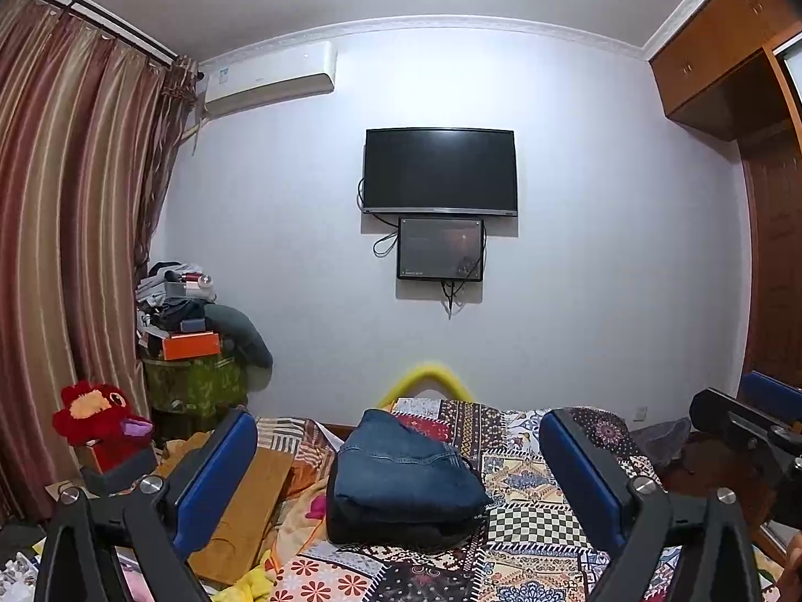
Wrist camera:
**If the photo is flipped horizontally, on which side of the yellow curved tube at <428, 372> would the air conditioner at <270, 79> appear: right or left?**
right

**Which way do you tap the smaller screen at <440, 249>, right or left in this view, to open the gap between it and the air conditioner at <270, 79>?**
right

